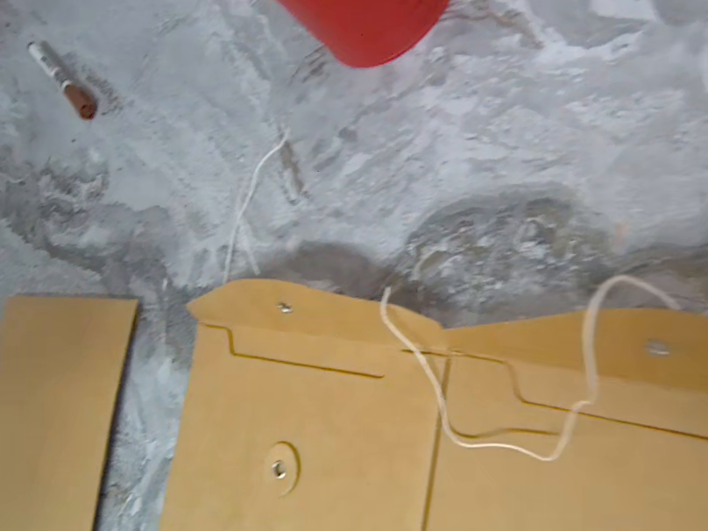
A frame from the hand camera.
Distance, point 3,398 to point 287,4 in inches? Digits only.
14.4
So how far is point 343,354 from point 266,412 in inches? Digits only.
2.2
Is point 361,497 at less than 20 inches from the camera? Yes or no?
yes
